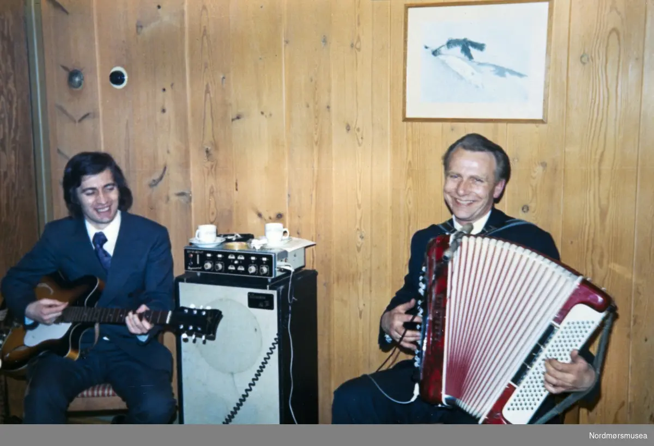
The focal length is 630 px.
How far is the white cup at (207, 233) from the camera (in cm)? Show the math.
Edges: (195, 233), (217, 233)
Actual size ≈ 8.2 cm
Size in the image = 217 - 195 = 22 px
Depth = focal length · actual size / size in the image = 630 · 8.2 / 22 = 234.8 cm
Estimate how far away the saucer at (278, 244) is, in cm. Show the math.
Edges: (265, 245), (292, 241)
Actual size ≈ 10.4 cm
Size in the image = √((292 - 265)² + (245 - 241)²) = 27 px
Depth = focal length · actual size / size in the image = 630 · 10.4 / 27 = 242.7 cm
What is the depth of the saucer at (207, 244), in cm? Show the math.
Edges: (189, 242), (224, 241)
Actual size ≈ 13.2 cm
Size in the image = √((224 - 189)² + (242 - 241)²) = 35 px
Depth = focal length · actual size / size in the image = 630 · 13.2 / 35 = 237.6 cm
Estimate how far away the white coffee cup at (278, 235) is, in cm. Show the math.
Edges: (264, 233), (289, 233)
Actual size ≈ 9.3 cm
Size in the image = 289 - 264 = 25 px
Depth = focal length · actual size / size in the image = 630 · 9.3 / 25 = 234.4 cm
